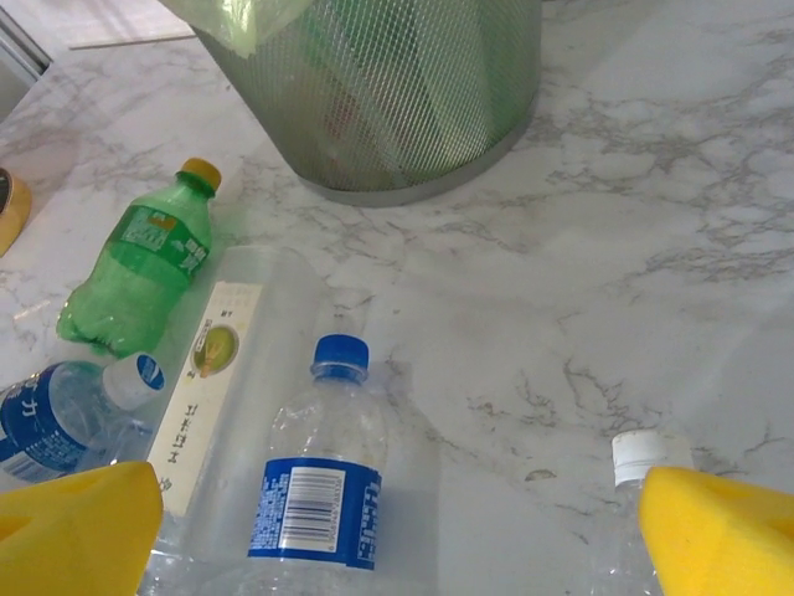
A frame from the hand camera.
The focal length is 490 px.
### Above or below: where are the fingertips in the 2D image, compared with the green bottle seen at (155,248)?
below

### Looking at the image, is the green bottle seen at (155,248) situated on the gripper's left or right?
left

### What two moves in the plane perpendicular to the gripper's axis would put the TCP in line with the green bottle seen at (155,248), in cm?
16.6 left, then 3.3 down

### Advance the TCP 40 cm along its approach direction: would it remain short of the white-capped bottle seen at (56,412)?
nope

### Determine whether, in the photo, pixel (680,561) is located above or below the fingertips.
below

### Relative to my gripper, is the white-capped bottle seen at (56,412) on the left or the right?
left

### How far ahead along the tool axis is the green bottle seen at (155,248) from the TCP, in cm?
24.2

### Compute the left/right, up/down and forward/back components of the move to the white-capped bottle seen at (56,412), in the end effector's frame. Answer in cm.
19.3 left, then 9.8 down, then 14.9 forward

